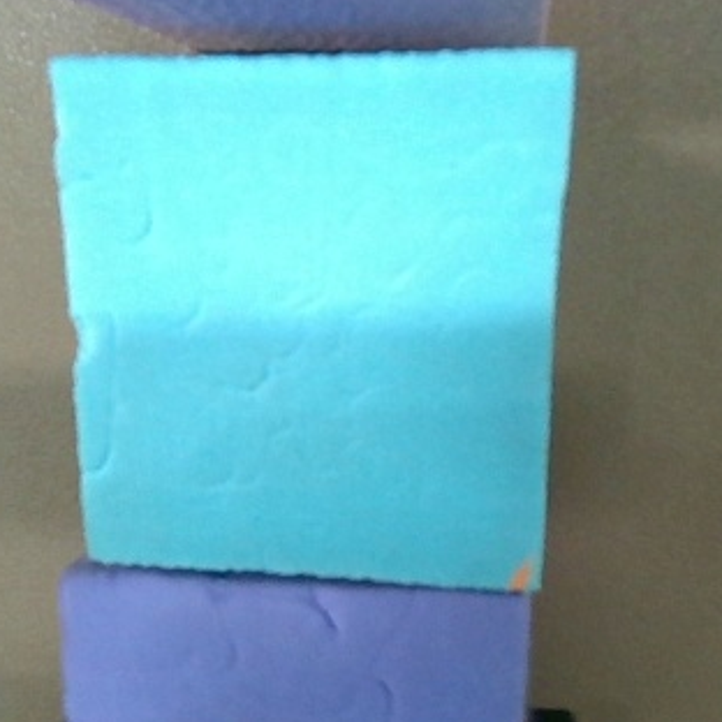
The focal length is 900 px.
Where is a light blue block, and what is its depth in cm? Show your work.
Location: (315, 237)
Endpoints: (313, 56), (323, 574)
Apparent size = √((323 − 313)² + (574 − 56)²) = 518 px
Actual size ≈ 5.9 cm
Distance = focal length × actual size / apparent size = 900 × 5.9 / 518 = 10.3 cm
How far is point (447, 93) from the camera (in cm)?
9.3
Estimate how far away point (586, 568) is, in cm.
16.3
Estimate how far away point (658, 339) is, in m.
0.150
